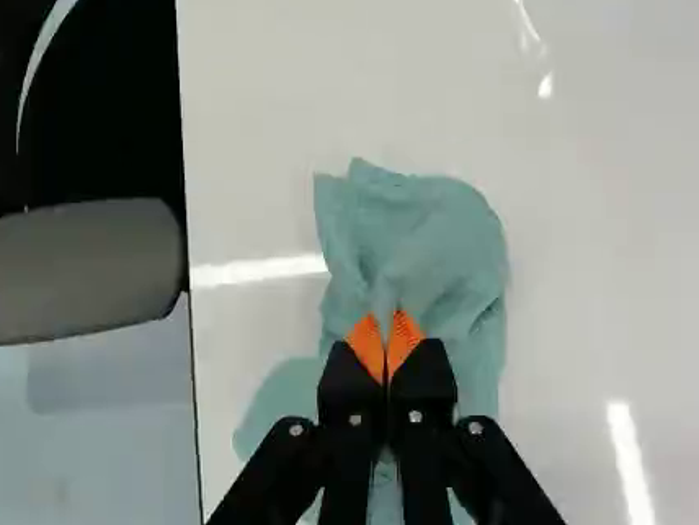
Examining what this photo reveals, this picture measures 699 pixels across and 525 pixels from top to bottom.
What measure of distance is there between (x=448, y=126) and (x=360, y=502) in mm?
253

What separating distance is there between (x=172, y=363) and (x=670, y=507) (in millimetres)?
1076

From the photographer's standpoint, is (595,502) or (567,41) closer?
(595,502)

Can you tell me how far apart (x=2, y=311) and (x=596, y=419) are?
15.85 inches

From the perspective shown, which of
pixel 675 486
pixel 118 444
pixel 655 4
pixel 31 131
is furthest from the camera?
pixel 118 444

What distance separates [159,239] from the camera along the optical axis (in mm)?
296

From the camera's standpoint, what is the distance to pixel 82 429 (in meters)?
1.07

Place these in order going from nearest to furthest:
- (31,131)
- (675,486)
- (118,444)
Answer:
(675,486) → (31,131) → (118,444)

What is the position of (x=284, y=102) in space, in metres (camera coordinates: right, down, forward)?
(-0.049, -0.123, 0.305)

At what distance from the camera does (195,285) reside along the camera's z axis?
28.9cm

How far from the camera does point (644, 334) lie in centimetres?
23.8

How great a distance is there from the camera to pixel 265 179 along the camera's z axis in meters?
0.30

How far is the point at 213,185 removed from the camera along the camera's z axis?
0.986 feet

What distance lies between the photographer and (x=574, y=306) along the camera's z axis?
0.811ft

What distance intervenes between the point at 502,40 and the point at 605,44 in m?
0.08

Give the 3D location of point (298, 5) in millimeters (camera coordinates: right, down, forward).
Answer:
(-41, -208, 318)

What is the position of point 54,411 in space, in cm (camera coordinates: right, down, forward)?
(-77.5, 39.3, 108.9)

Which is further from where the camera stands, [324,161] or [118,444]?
[118,444]

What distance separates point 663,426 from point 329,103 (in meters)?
0.32

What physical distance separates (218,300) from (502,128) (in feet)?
0.78

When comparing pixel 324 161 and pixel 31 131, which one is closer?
pixel 324 161

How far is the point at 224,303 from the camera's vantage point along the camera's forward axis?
0.928ft

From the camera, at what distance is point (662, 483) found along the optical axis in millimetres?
221
